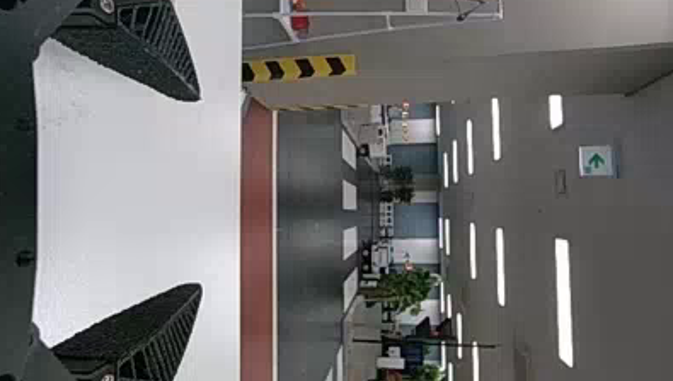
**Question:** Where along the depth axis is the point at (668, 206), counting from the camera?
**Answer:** 2.23 metres.

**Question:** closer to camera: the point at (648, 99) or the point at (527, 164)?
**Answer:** The point at (648, 99).

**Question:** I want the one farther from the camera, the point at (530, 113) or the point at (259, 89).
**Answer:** The point at (530, 113).

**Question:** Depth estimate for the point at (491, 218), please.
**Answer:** 6.91 metres.

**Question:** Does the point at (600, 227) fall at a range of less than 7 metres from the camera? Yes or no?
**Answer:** Yes.

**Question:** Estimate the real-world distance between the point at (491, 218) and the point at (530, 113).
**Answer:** 2.77 metres.

